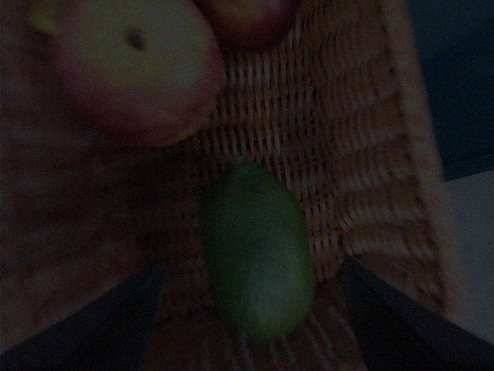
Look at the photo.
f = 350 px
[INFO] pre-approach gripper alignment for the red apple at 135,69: Left: 4.7 cm and up: 6.5 cm
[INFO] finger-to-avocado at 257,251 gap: 2.9 cm
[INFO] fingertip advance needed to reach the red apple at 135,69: 4.0 cm
